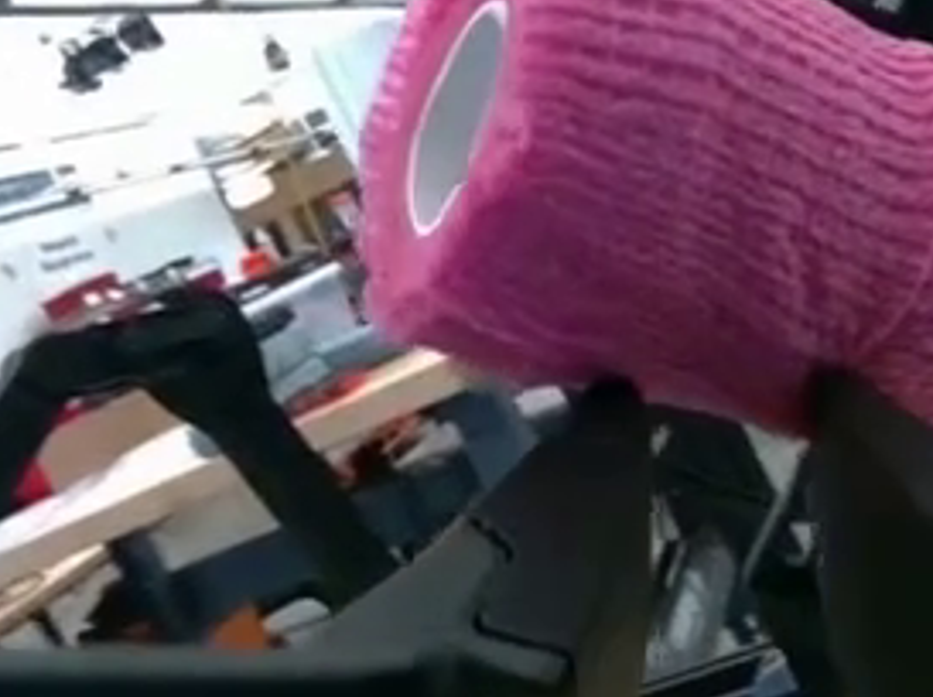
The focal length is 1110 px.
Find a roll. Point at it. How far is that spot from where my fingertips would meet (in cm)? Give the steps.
Where the fingertips would meet: pixel (735, 435), depth ≈ 10.9 cm
Roll: pixel (712, 199), depth ≈ 9.7 cm
Forward = object depth - fingertip depth = 9.7 - 10.9 = -1.2 cm
Right of the fingertips ≈ -0.3 cm
Down from the fingertips ≈ -2.3 cm
Straight-line distance = √(forward² + right² + down²) = √((-1.2)² + (-0.3)² + (-2.3)²) = 2.6 cm
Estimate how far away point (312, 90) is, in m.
5.541
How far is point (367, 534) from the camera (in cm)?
71.7
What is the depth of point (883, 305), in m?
0.106
